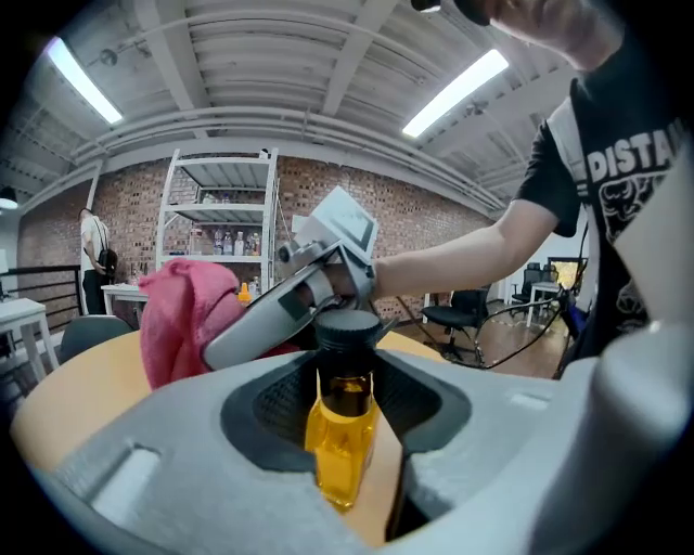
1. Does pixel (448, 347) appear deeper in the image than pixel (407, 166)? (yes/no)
no
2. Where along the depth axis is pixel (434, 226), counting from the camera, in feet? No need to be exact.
roughly 9 ft
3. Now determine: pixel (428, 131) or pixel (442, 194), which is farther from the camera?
pixel (442, 194)
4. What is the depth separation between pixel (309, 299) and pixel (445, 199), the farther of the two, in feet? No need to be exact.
roughly 9 ft
